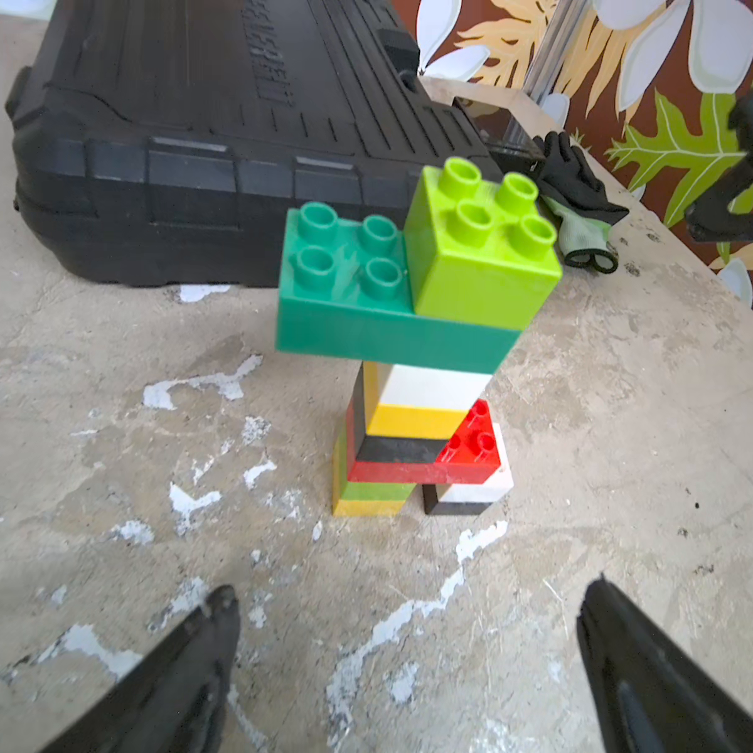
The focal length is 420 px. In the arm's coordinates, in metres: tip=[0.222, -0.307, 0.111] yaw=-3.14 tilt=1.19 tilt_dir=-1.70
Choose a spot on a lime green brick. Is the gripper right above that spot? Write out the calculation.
Lime green brick: at (485, 270)
Spot straight below the gripper: (340, 672)
Offset right in the image ≈ 0.000 m
Offset up in the image ≈ 0.055 m
Image right, in the arm's axes = (cos(yaw), sin(yaw)) = (cos(-3.14), sin(-3.14)) = (-1.000, -0.002)
Image up, in the arm's axes = (-sin(yaw), cos(yaw)) = (0.002, -1.000)
Move = offset right × image right + offset up × image up = 0.000 × (-1.000, -0.002) + 0.055 × (0.002, -1.000) = (0.000, -0.055) m
Target = tip + move = (0.222, -0.307) + (0.000, -0.055) = (0.222, -0.362) m
Length of the move = √(0.000² + (-0.055)²) = 0.055 m
Lined up (within 0.02 m)? 0.055 ≥ 0.02, so no
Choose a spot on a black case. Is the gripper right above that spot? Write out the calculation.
Black case: at (196, 116)
Spot straight below the gripper: (340, 672)
Offset right in the image ≈ -0.116 m
Offset up in the image ≈ 0.215 m
Image right, in the arm's axes = (cos(yaw), sin(yaw)) = (cos(-3.14), sin(-3.14)) = (-1.000, -0.002)
Image up, in the arm's axes = (-sin(yaw), cos(yaw)) = (0.002, -1.000)
Move = offset right × image right + offset up × image up = -0.116 × (-1.000, -0.002) + 0.215 × (0.002, -1.000) = (0.116, -0.215) m
Target = tip + move = (0.222, -0.307) + (0.116, -0.215) = (0.338, -0.522) m
Length of the move = √(0.116² + (-0.215)²) = 0.244 m
Lined up (within 0.02 m)? 0.244 ≥ 0.02, so no
